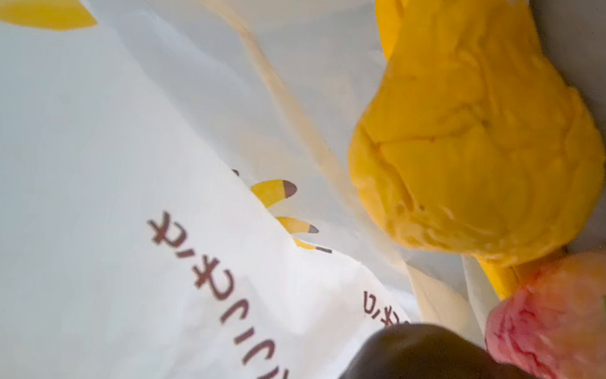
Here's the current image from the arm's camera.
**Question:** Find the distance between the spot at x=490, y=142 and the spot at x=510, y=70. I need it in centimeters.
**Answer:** 1.6 cm.

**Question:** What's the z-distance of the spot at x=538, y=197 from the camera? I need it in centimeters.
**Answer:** 8.2 cm.

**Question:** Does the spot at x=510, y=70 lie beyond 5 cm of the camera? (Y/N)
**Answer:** Y.

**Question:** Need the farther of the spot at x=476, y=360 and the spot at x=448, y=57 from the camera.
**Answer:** The spot at x=448, y=57.

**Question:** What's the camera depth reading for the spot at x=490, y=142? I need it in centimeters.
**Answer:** 8.4 cm.

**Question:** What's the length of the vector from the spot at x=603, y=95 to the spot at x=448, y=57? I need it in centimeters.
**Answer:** 4.0 cm.

